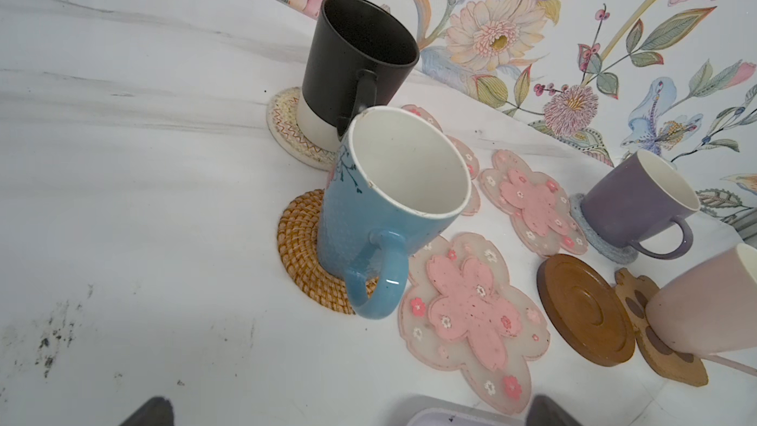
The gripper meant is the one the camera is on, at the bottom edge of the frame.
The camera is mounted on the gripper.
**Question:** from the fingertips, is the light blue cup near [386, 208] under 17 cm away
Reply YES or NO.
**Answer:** YES

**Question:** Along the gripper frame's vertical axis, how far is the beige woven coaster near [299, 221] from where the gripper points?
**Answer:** 4.9 cm down

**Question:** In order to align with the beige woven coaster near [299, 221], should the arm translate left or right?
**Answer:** Left

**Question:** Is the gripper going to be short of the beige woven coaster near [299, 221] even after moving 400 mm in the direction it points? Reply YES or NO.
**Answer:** NO

